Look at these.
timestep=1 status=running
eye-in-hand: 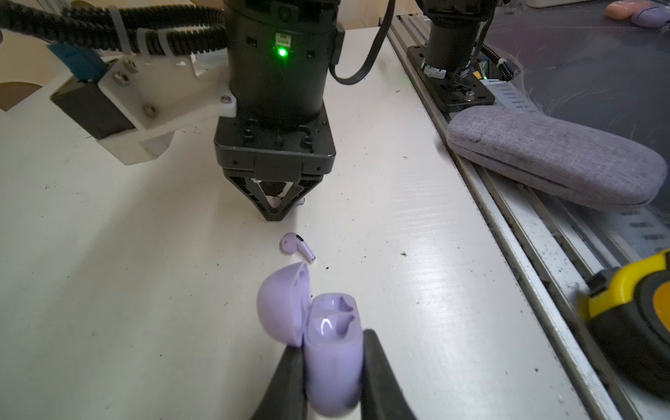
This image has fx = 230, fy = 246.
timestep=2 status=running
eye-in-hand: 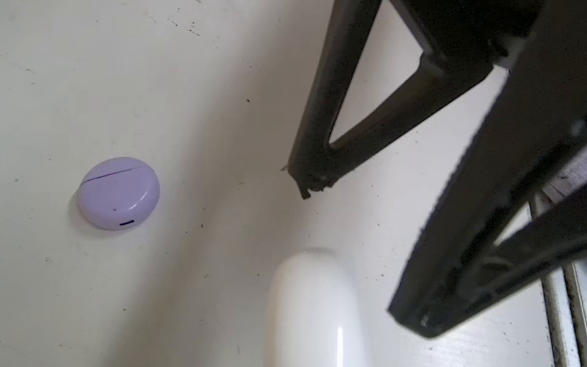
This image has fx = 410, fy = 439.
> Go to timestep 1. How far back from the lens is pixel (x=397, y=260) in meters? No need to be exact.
0.19 meters
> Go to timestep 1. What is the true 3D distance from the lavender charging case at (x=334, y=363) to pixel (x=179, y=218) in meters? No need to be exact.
0.23 meters
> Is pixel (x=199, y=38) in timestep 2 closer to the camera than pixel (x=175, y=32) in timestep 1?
No
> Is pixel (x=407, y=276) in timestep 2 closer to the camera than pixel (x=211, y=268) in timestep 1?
Yes
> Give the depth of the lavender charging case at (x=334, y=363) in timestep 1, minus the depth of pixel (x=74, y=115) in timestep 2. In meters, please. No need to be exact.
-0.27 meters
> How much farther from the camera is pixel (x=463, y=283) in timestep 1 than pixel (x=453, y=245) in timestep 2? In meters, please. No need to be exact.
0.10 meters
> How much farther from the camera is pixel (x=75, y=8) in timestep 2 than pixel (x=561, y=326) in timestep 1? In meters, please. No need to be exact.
0.27 meters
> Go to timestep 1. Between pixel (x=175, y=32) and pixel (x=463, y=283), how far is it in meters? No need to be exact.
0.24 meters
